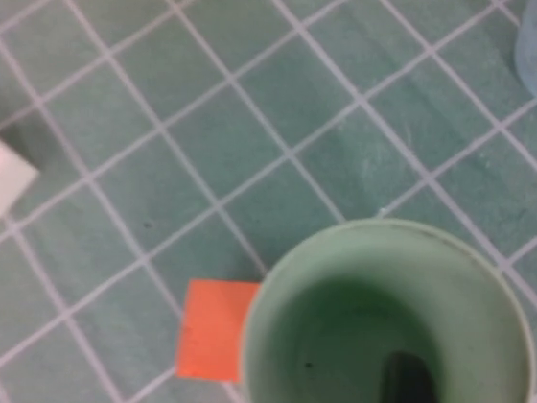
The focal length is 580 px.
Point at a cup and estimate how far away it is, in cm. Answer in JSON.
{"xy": [385, 336], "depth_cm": 24.4}
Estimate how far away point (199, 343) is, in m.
0.21
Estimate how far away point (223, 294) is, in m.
0.21
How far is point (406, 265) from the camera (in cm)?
19.3
